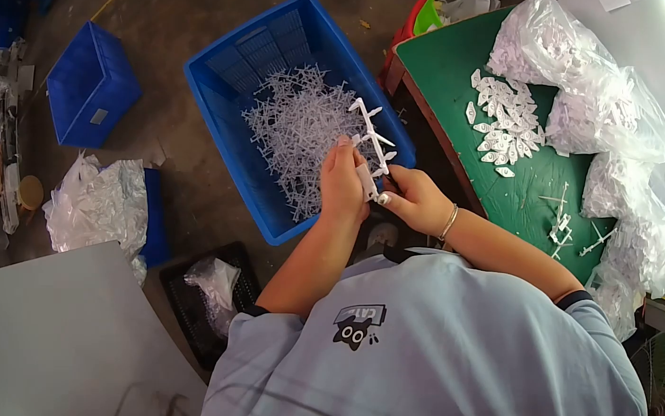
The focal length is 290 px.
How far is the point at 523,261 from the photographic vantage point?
31.2 cm

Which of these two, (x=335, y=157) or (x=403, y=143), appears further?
(x=403, y=143)

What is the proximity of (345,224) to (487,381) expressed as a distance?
0.812 ft

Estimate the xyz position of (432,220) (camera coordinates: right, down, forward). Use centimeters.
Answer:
(12.9, 1.5, 36.0)

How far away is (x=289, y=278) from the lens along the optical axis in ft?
1.28

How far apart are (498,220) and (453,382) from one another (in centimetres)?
55.8

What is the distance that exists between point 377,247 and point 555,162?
89.8 centimetres

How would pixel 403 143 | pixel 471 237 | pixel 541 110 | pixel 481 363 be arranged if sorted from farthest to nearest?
pixel 403 143 > pixel 541 110 > pixel 471 237 > pixel 481 363

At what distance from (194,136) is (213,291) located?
863 millimetres

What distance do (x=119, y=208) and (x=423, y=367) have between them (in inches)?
55.90

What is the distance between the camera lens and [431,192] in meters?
0.37

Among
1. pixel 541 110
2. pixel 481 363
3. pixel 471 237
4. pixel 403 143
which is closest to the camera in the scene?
pixel 481 363

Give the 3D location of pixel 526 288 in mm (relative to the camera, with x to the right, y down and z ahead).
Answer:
(194, 80, 236)

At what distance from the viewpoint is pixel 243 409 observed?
7.72 inches

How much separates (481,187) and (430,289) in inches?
18.36

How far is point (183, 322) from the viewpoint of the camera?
1.22 metres

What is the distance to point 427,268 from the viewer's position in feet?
0.96

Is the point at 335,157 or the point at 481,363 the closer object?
the point at 481,363

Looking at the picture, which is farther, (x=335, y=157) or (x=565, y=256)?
(x=565, y=256)

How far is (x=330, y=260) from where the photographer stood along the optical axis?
0.38 m

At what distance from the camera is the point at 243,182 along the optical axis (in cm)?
96.5

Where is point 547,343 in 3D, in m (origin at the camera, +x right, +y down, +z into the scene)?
(0.186, 0.118, 0.180)

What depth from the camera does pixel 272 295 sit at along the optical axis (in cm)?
39.8
